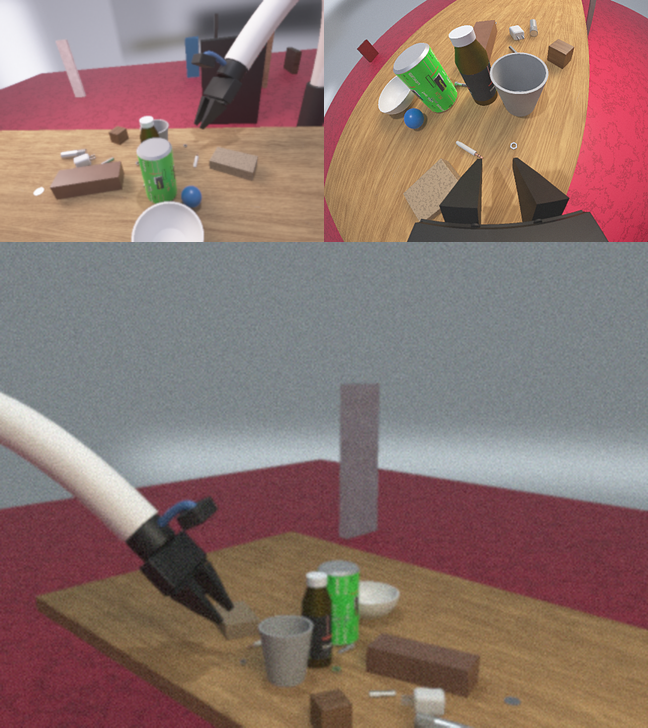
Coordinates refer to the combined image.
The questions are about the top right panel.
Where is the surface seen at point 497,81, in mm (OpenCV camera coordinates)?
(17, -56, 202)

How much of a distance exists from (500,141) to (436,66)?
0.15m

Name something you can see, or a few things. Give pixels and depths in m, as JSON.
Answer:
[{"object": "plug", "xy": [468, 149], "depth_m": 0.218}, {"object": "ball", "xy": [414, 118], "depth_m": 0.237}, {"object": "cup", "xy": [519, 79], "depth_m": 0.228}, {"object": "nut", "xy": [512, 143], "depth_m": 0.212}, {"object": "bottle", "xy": [473, 65], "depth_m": 0.170}, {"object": "can", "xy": [426, 77], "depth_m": 0.189}]

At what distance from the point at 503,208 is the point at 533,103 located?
0.15 metres

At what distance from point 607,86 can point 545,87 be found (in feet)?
3.94

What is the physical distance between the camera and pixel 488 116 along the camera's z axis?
0.803 feet

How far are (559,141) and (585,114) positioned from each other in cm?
7.1

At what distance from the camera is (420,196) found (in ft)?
0.59

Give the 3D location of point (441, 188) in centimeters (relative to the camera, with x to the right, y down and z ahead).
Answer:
(-6.1, 9.5, 18.1)

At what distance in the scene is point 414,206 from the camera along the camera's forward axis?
17.6 cm

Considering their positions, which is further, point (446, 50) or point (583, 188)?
point (583, 188)

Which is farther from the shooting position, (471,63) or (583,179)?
(583,179)

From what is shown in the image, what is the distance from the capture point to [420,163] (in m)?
0.23

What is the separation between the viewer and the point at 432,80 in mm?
200

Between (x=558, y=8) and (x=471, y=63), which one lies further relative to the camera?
(x=558, y=8)

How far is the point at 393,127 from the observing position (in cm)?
28.5

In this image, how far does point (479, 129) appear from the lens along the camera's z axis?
238 millimetres

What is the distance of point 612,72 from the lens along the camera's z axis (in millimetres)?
977
